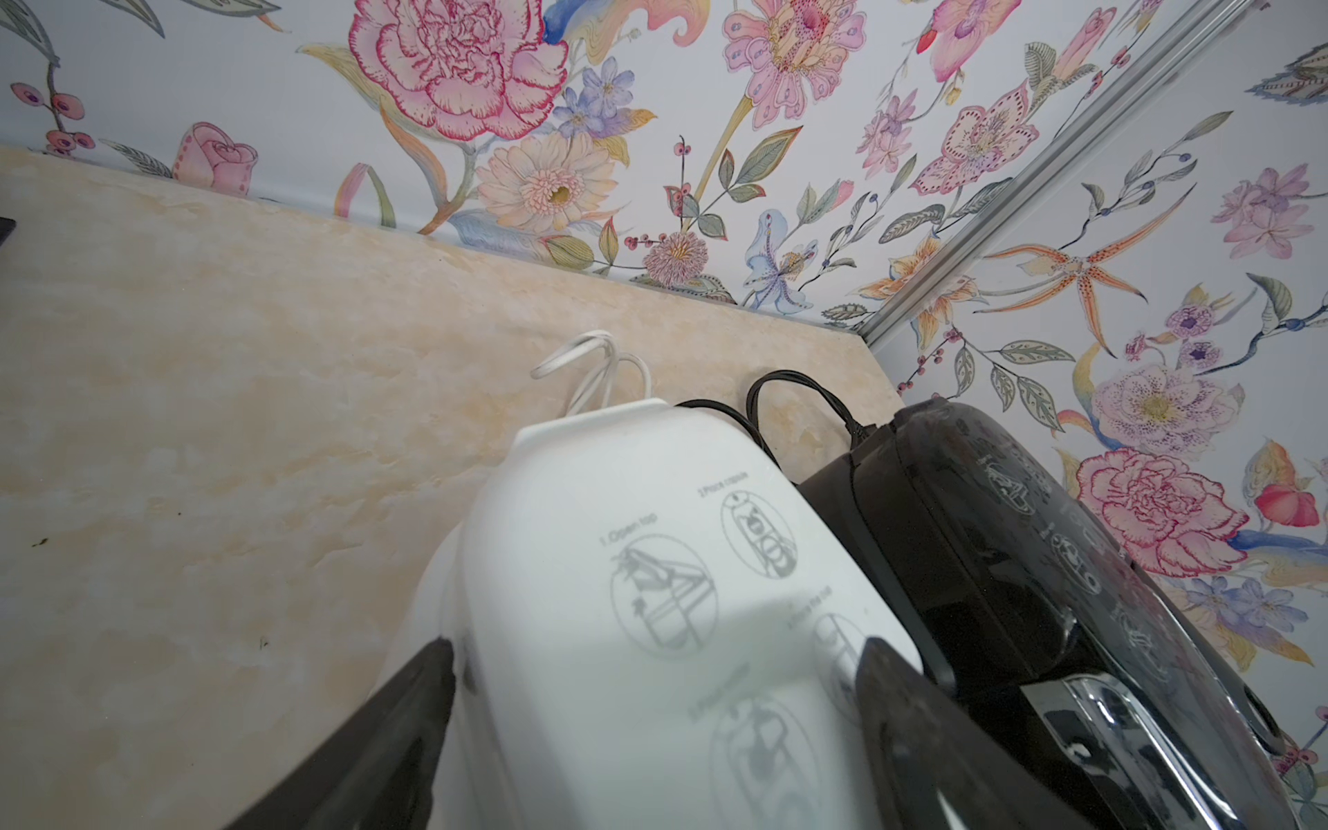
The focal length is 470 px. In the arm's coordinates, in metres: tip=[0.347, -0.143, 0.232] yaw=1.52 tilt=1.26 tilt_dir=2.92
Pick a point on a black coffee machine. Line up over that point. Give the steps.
Black coffee machine: at (1058, 647)
Spot straight below the gripper: (658, 668)
Gap right in the picture ≈ 0.155 m
Gap up in the picture ≈ 0.024 m
Picture right, in the arm's axes = (cos(yaw), sin(yaw)) = (cos(1.52), sin(1.52)) = (0.051, 0.999)
Picture up, in the arm's axes = (-sin(yaw), cos(yaw)) = (-0.999, 0.051)
Move = gap right · picture right + gap up · picture up = 0.155 · (0.051, 0.999) + 0.024 · (-0.999, 0.051) = (-0.016, 0.156) m
Goal = tip + move = (0.347, -0.143) + (-0.016, 0.156) = (0.331, 0.013) m
Distance to move = √((-0.016)² + 0.156²) = 0.157 m
Already lined up (within 0.02 m)? 0.157 ≥ 0.02, so no
